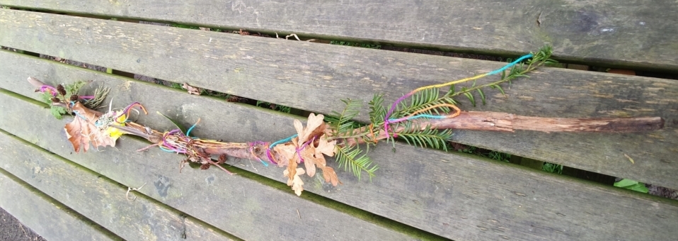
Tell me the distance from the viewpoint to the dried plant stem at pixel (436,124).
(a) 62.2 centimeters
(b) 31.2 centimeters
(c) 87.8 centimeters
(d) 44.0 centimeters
(a)
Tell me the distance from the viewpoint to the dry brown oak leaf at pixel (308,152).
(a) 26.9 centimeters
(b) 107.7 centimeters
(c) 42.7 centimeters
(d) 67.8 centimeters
(d)
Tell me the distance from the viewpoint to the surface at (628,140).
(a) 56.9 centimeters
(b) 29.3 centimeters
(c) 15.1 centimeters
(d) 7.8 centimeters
(a)
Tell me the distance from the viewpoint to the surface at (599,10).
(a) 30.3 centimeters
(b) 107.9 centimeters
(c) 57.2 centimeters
(c)
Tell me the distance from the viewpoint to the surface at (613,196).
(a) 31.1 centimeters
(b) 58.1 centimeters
(b)
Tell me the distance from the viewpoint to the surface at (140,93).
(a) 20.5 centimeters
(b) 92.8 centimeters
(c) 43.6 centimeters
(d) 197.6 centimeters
(b)
